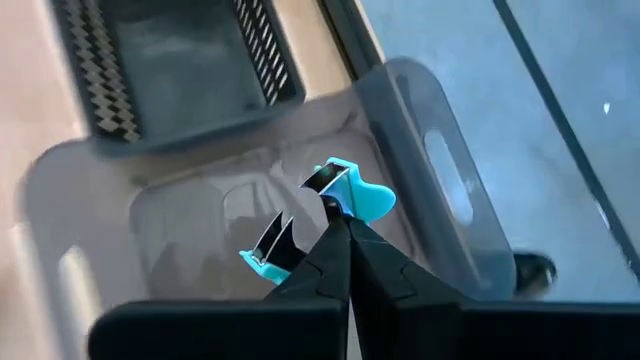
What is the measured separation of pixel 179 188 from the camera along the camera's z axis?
212 millimetres

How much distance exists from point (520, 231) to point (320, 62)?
2.960 ft

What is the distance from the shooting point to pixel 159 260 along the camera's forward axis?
201mm

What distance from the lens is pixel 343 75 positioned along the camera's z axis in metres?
0.250

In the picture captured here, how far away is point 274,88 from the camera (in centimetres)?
22.9

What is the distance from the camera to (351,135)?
0.799 ft

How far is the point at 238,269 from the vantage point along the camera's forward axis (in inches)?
8.24

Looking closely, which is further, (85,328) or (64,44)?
(64,44)

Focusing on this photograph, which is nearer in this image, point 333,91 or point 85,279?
point 85,279

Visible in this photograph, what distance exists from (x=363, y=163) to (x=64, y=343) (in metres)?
0.213

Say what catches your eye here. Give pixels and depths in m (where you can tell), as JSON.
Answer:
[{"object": "black slatted basket", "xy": [181, 60], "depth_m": 0.228}, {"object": "smoky grey translucent plastic bin", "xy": [420, 120]}, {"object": "light-blue plastic staple remover", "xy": [350, 195], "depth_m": 0.125}]

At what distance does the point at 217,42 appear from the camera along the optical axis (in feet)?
0.773

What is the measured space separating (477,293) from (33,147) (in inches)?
11.56

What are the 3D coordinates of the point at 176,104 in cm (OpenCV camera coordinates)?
(-9.8, -5.1, 22.2)

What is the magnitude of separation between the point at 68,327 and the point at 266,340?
21.5 centimetres

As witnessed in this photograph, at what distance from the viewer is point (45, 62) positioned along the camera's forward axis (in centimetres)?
21.0

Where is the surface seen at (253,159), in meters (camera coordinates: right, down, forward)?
(-0.045, -0.013, 0.225)

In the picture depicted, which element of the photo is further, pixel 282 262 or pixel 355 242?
pixel 282 262
